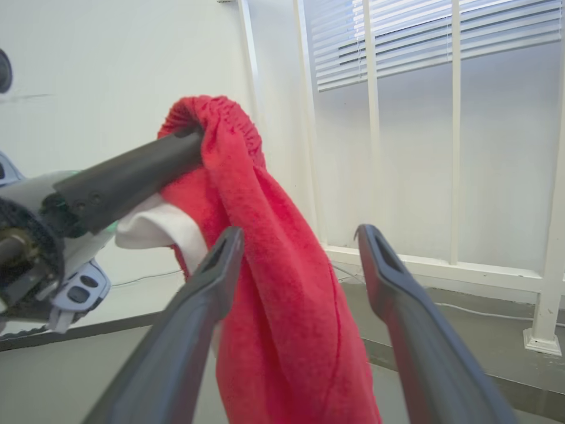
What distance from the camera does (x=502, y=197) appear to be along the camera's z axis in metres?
0.814

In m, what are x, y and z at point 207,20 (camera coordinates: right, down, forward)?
(-0.240, -0.614, 0.915)

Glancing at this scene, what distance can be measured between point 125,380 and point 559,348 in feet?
3.060

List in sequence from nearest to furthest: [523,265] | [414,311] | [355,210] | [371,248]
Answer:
[414,311]
[371,248]
[523,265]
[355,210]

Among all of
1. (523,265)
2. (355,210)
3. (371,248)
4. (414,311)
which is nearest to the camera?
(414,311)

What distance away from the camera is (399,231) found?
1.020 meters

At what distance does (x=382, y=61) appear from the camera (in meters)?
0.770

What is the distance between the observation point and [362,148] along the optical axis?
3.346 ft

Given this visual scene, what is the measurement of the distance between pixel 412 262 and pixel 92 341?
1202mm

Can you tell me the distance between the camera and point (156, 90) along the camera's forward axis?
94.5 centimetres

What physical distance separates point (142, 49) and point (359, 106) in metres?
0.731

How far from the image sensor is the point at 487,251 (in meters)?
0.873

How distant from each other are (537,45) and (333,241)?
0.855 m

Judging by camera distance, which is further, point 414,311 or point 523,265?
point 523,265

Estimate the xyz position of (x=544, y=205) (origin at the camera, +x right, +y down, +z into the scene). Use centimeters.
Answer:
(72.5, -1.9, 75.8)

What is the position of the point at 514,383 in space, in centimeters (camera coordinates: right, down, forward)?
(48.8, 36.2, 57.4)

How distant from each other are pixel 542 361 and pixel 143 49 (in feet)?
4.467

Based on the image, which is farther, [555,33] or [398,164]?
[398,164]

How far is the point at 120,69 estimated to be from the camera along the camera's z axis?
91.1 centimetres

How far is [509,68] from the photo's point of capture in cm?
72.5

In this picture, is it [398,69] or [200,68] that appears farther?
[200,68]

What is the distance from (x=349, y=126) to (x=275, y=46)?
1.192ft

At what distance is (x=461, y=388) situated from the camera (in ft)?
0.182
